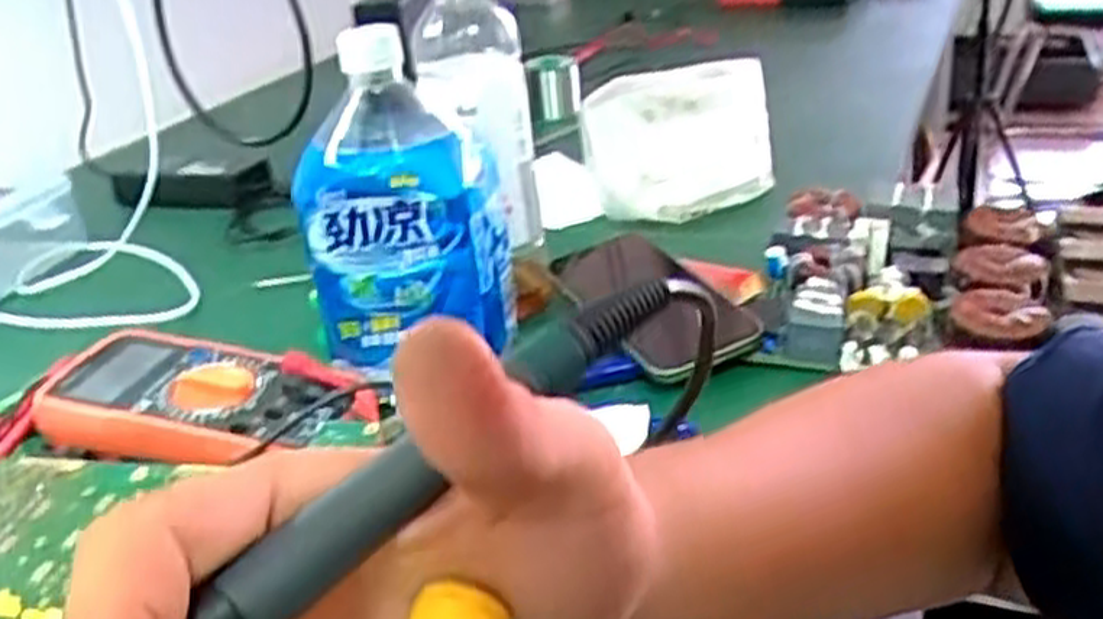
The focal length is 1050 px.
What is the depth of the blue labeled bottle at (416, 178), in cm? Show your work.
Edge pixels: (351, 26), (414, 325)
Real size ≈ 15.9 cm
Apparent size = √((414 − 351)² + (325 − 26)²) = 306 px
Distance = focal length × real size ÷ apparent size = 1050 × 15.9 ÷ 306 = 54.6 cm
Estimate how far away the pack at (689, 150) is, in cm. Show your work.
Edge pixels: (582, 140), (771, 140)
Real size ≈ 13.5 cm
Apparent size = 771 − 582 = 189 px
Distance = focal length × real size ÷ apparent size = 1050 × 13.5 ÷ 189 = 75.0 cm
